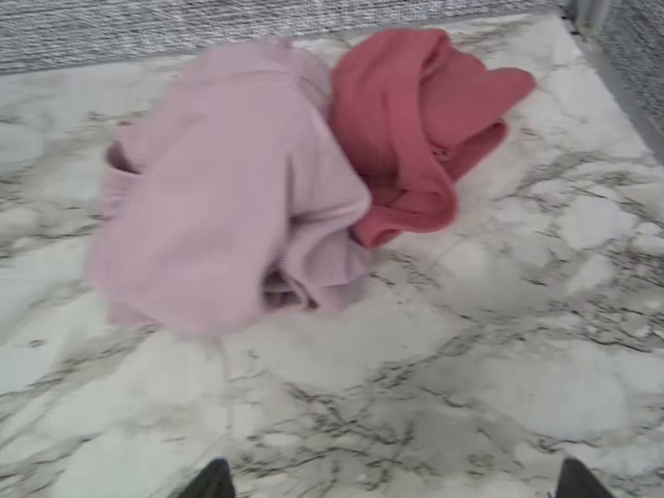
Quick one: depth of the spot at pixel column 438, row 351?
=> 10.0 in
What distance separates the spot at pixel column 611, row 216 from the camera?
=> 11.2 in
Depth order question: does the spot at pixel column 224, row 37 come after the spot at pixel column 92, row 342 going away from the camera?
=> Yes
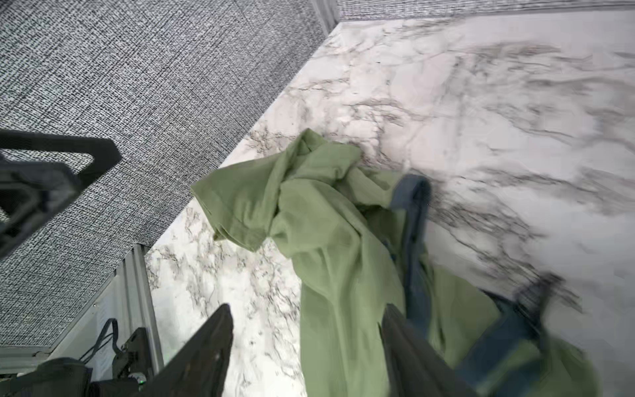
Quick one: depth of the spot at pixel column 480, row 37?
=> 13.0 in
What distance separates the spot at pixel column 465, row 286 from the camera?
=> 6.9 in
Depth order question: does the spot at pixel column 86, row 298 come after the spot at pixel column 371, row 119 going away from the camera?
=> Yes
